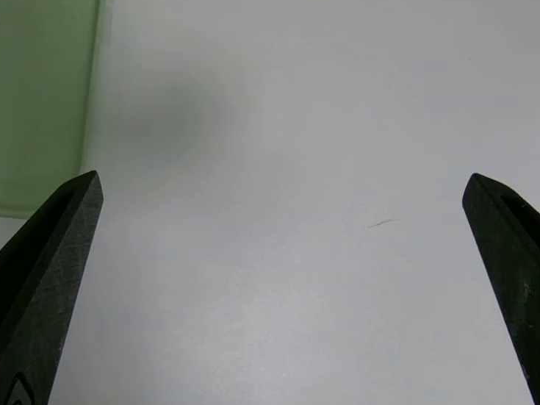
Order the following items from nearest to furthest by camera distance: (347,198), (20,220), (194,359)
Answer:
(20,220) < (194,359) < (347,198)

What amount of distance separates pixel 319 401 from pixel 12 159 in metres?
0.248

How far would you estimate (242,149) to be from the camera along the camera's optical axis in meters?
0.307

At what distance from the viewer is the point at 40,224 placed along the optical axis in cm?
9.4

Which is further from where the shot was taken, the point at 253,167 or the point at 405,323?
the point at 405,323

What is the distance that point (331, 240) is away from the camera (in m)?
0.320

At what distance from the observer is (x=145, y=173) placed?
0.962 feet

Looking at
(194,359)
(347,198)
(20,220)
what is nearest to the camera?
(20,220)

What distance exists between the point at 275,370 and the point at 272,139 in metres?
0.151

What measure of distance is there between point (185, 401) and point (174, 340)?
0.131ft

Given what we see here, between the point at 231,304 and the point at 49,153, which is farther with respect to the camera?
the point at 231,304

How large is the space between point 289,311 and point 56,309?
0.778ft

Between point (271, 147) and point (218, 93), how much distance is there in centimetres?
4.8

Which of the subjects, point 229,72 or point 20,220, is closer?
point 20,220

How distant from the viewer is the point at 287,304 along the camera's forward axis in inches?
12.32

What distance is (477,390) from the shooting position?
0.343 meters

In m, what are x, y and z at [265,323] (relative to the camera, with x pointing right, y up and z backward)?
(-0.003, -0.079, -0.310)

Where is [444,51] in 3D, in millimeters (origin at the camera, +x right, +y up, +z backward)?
(121, 104, -339)

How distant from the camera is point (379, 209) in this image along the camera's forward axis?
0.327 meters

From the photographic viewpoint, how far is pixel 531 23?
1.165 ft

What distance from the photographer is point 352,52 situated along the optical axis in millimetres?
324

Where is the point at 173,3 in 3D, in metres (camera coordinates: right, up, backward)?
(-0.061, 0.125, -0.298)

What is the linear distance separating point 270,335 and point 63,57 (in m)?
0.217
